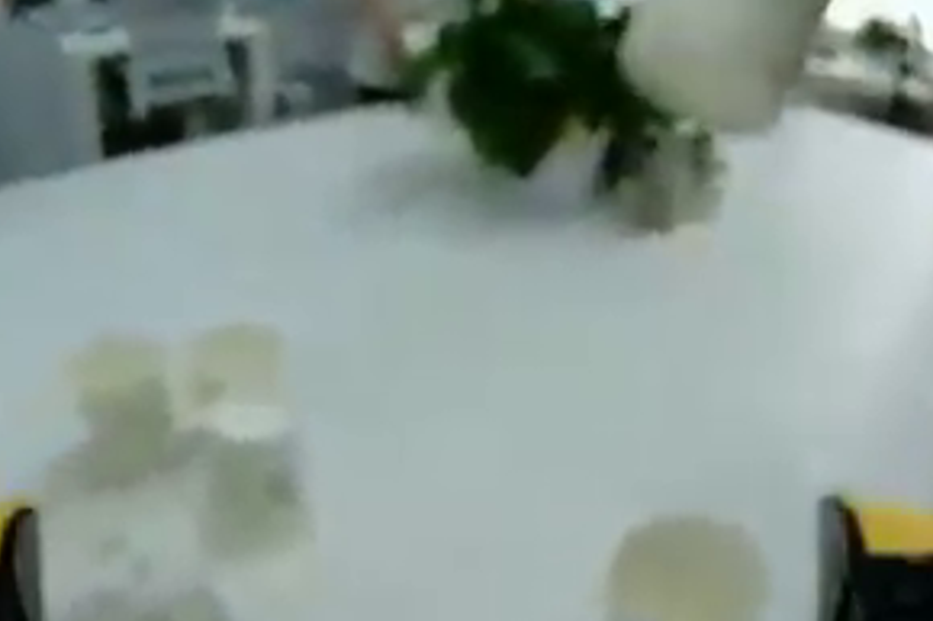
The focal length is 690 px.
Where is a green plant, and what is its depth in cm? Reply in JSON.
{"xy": [529, 56], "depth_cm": 76.7}
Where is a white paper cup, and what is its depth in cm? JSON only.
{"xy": [686, 583], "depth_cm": 24.0}
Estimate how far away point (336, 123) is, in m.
1.33
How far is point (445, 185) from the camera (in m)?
0.99
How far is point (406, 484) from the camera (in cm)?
42.5
